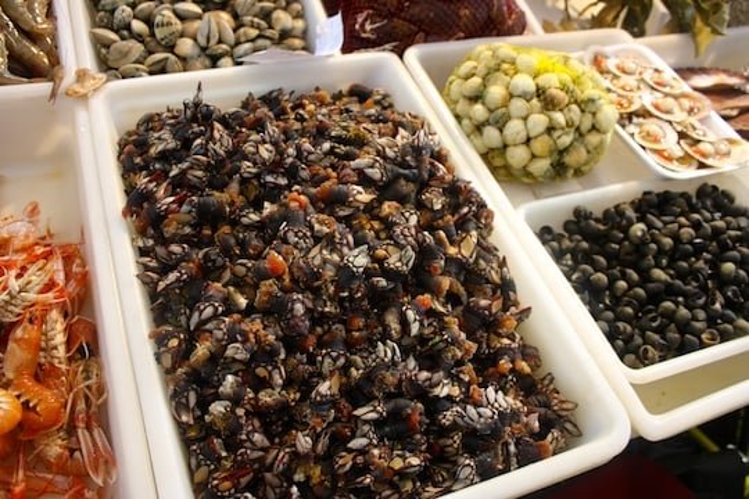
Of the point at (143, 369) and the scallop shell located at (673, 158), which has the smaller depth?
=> The point at (143, 369).
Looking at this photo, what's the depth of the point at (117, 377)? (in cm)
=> Around 88.3 centimetres.
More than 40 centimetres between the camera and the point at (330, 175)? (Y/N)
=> Y.
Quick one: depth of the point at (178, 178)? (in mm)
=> Around 958 millimetres.
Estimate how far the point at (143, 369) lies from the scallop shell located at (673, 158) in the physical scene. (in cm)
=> Around 62.3 centimetres.
